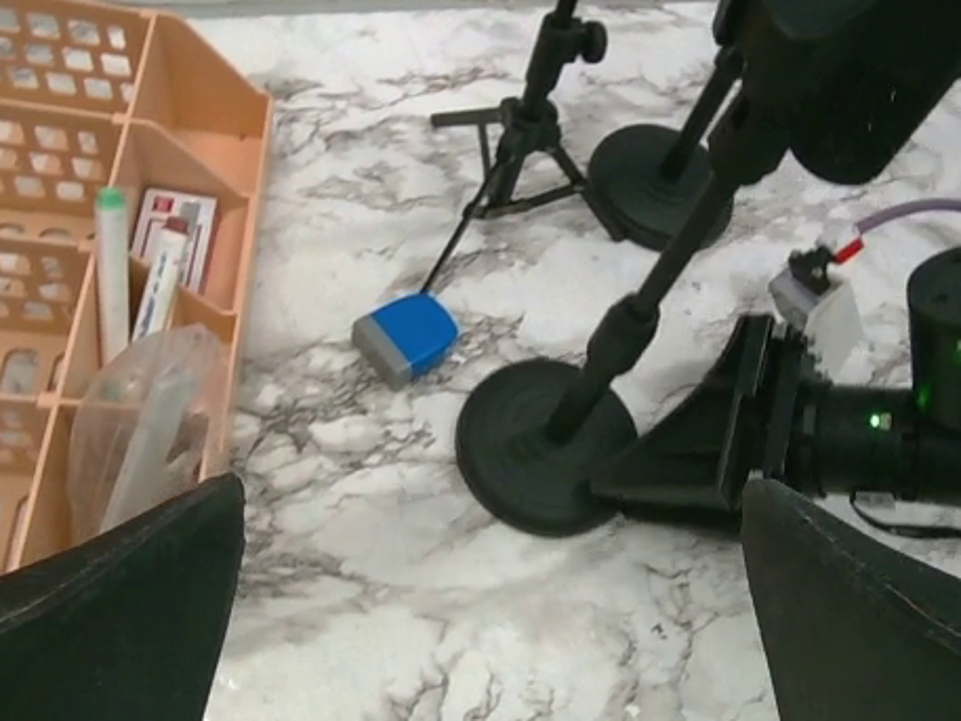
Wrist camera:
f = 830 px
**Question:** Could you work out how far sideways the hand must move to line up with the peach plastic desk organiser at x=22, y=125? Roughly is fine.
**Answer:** 25 cm to the left

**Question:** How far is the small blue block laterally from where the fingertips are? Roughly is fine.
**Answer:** 6 cm to the left

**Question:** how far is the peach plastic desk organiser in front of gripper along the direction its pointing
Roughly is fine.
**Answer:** 29 cm

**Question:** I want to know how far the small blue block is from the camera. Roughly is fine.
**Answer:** 48 cm

